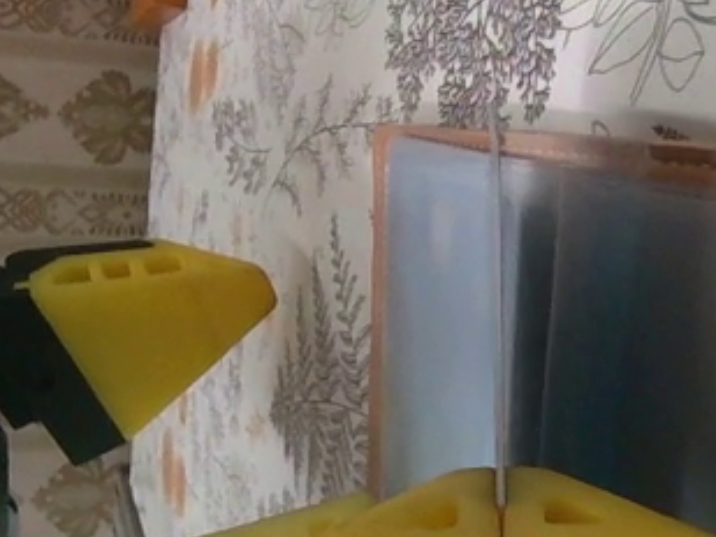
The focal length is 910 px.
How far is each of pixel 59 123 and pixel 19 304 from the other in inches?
17.52

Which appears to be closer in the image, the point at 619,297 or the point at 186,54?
the point at 619,297

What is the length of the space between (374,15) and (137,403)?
131mm

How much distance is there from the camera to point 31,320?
9.97 inches

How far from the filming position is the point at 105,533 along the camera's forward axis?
717 mm

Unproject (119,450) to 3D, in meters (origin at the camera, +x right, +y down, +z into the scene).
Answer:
(-0.171, 0.131, 0.710)

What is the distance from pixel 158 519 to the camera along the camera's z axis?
0.524m

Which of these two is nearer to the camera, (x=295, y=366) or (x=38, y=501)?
(x=295, y=366)

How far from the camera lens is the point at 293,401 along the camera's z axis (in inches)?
11.33

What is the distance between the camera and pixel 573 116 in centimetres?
14.0

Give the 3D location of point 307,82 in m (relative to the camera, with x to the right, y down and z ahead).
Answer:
(-0.016, -0.058, 0.283)

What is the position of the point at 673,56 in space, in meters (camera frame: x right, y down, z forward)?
(0.043, -0.029, 0.117)

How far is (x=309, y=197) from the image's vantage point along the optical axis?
0.277 meters

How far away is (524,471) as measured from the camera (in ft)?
0.291

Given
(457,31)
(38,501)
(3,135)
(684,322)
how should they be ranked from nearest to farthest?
(684,322), (457,31), (3,135), (38,501)

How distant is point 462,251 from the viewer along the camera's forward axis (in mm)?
142

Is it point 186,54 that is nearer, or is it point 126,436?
point 126,436

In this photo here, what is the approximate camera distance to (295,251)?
0.950 ft

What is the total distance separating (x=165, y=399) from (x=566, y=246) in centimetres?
18.0

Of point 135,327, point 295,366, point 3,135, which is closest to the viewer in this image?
point 135,327

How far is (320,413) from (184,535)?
8.77 inches

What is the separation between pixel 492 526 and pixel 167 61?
51.7cm
